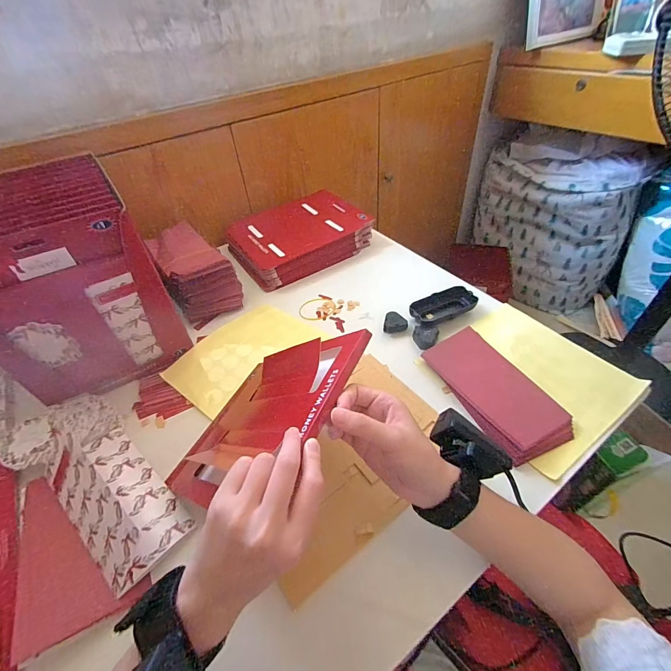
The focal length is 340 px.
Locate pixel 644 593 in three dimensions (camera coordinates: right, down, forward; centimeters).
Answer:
(46.1, 38.6, 51.4)

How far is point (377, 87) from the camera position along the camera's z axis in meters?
0.854

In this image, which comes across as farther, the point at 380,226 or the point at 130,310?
the point at 380,226

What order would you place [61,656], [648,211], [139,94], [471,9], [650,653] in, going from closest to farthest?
[650,653] < [61,656] < [139,94] < [471,9] < [648,211]

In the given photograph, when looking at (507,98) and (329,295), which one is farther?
(507,98)

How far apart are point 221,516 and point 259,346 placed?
33.4 cm

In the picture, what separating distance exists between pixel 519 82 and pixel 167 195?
1.069m

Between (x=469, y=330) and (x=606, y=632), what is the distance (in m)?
0.349

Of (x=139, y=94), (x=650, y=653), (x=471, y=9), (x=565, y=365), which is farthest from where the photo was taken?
(x=471, y=9)

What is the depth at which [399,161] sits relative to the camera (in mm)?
1041

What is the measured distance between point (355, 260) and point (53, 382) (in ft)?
1.756

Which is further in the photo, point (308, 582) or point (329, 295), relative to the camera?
point (329, 295)

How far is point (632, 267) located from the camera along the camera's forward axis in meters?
1.133

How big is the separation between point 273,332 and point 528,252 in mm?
1099

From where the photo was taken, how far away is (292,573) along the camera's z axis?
1.099 feet

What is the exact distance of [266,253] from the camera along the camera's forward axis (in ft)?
2.155

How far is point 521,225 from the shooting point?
1227 millimetres

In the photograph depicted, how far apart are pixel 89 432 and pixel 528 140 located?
4.545 ft

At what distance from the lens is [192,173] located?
69.1 cm

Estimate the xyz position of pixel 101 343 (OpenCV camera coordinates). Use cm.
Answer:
(-31.1, 1.1, 45.7)

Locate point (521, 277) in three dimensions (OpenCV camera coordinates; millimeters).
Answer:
(702, -218, 1302)

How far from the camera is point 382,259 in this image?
0.711 metres

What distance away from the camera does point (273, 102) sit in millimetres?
723
